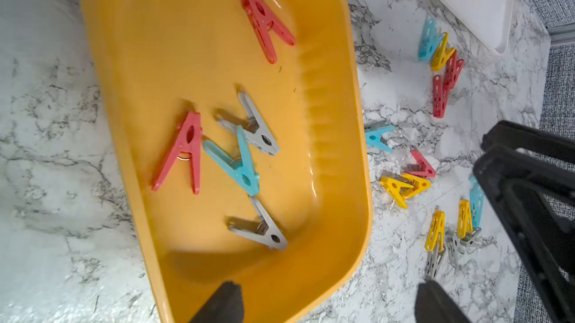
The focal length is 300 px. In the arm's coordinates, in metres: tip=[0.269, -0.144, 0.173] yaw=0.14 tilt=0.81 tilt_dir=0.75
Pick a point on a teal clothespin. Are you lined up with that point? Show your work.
Teal clothespin: pixel (240, 170)
Going straight down, the gripper lands at: (183, 194)
Gap right in the picture: about 0.038 m
Gap up in the picture: about 0.013 m
Picture right, in the arm's axes = (cos(yaw), sin(yaw)) = (cos(0.14), sin(0.14)) = (0.990, 0.140)
Picture up, in the arm's axes = (-sin(yaw), cos(yaw)) = (-0.140, 0.990)
Move = gap right * picture right + gap up * picture up = 0.038 * (0.990, 0.140) + 0.013 * (-0.140, 0.990) = (0.036, 0.018) m
Target = tip + move = (0.269, -0.144) + (0.036, 0.018) = (0.305, -0.126) m
Distance to move = sqrt(0.036^2 + 0.018^2) = 0.040 m
Lined up (within 0.02 m)? 0.040 >= 0.02, so no
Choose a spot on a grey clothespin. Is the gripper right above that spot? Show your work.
Grey clothespin: pixel (260, 139)
Going straight down, the gripper lands at: (183, 194)
Gap right in the picture: about 0.055 m
Gap up in the picture: about 0.035 m
Picture right, in the arm's axes = (cos(yaw), sin(yaw)) = (cos(0.14), sin(0.14)) = (0.990, 0.140)
Picture up, in the arm's axes = (-sin(yaw), cos(yaw)) = (-0.140, 0.990)
Move = gap right * picture right + gap up * picture up = 0.055 * (0.990, 0.140) + 0.035 * (-0.140, 0.990) = (0.050, 0.042) m
Target = tip + move = (0.269, -0.144) + (0.050, 0.042) = (0.319, -0.102) m
Distance to move = sqrt(0.050^2 + 0.042^2) = 0.065 m
Lined up (within 0.02 m)? 0.065 >= 0.02, so no
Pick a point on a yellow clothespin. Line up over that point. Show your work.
Yellow clothespin: pixel (393, 185)
Going straight down, the gripper lands at: (183, 194)
Gap right in the picture: about 0.232 m
Gap up in the picture: about -0.028 m (measured parallel to the ground, though from here the point appears above the landing spot)
Picture right, in the arm's axes = (cos(yaw), sin(yaw)) = (cos(0.14), sin(0.14)) = (0.990, 0.140)
Picture up, in the arm's axes = (-sin(yaw), cos(yaw)) = (-0.140, 0.990)
Move = gap right * picture right + gap up * picture up = 0.232 * (0.990, 0.140) + (-0.028) * (-0.140, 0.990) = (0.234, 0.005) m
Target = tip + move = (0.269, -0.144) + (0.234, 0.005) = (0.503, -0.139) m
Distance to move = sqrt(0.234^2 + 0.005^2) = 0.234 m
Lined up before the move (within 0.02 m)? 0.234 >= 0.02, so no
